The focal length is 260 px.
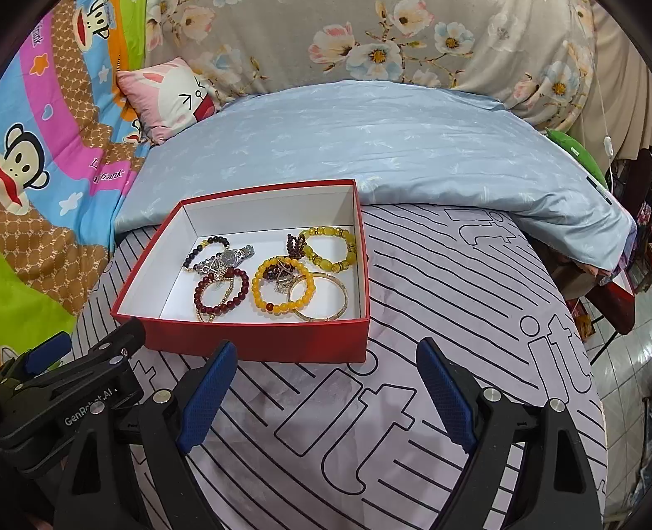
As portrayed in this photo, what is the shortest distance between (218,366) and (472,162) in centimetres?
47.9

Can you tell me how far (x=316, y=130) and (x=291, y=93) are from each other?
51.0 cm

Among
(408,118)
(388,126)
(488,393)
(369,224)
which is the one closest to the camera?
(488,393)

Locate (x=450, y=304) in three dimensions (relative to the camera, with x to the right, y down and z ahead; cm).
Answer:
(12.1, 3.8, 22.8)

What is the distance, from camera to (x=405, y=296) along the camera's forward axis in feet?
0.789

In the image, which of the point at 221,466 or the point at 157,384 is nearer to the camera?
the point at 221,466

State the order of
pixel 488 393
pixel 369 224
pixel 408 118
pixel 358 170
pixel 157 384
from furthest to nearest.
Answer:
1. pixel 408 118
2. pixel 358 170
3. pixel 369 224
4. pixel 157 384
5. pixel 488 393

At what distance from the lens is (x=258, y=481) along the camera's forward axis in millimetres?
136

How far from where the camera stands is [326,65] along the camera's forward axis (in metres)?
0.797

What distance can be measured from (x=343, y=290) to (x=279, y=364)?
94 millimetres

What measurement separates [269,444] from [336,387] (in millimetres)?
71

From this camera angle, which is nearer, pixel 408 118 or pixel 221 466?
pixel 221 466

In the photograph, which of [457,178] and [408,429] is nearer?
[408,429]

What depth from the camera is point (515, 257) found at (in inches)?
10.37

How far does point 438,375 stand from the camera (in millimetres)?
85

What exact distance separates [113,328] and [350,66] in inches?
43.25

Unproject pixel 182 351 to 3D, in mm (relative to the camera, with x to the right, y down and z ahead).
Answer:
(-137, 81, 208)

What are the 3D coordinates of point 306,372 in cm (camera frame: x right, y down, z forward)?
(-1.6, 8.8, 19.8)

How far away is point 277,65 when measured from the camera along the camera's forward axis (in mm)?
787

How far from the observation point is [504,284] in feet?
0.772

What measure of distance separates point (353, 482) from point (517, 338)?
7.64 inches

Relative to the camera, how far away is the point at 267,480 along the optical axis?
0.137m

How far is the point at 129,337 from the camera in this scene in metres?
0.116
